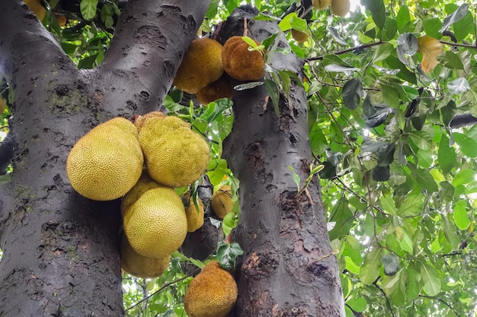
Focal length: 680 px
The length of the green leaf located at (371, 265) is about 0.5 ft.
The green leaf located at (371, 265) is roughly 0.2 ft across.
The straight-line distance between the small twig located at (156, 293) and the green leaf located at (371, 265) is 3.0 ft.
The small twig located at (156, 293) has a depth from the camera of 9.6 ft.
